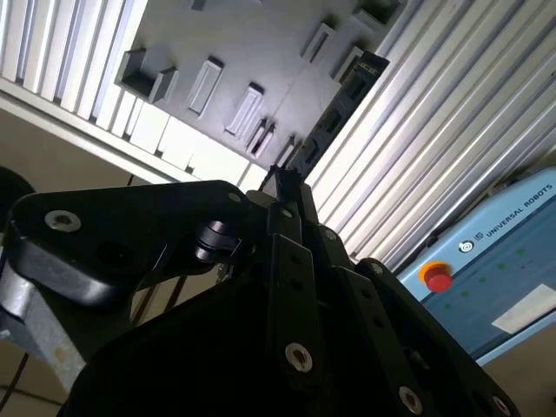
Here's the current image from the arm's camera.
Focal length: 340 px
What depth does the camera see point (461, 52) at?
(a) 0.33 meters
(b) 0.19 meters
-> a
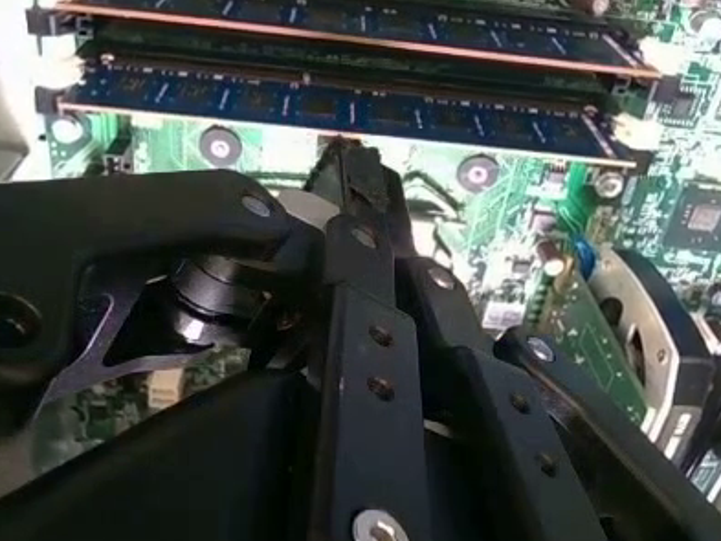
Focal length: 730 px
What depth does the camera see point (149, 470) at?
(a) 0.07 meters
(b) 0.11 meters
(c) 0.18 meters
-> a
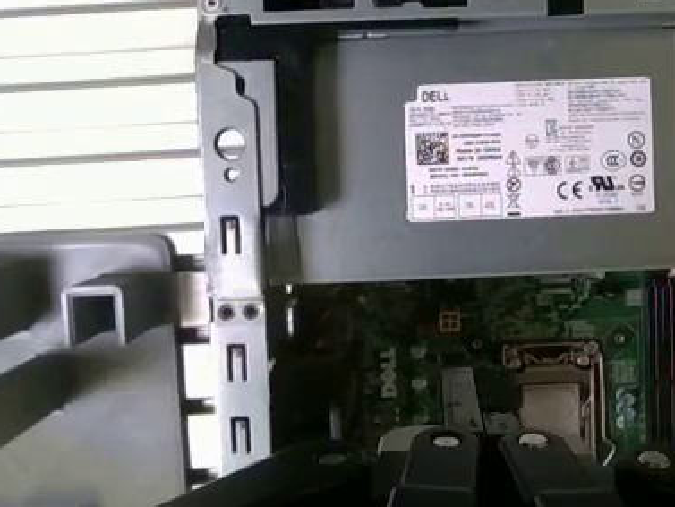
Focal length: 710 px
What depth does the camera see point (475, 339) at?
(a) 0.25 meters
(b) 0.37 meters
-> b
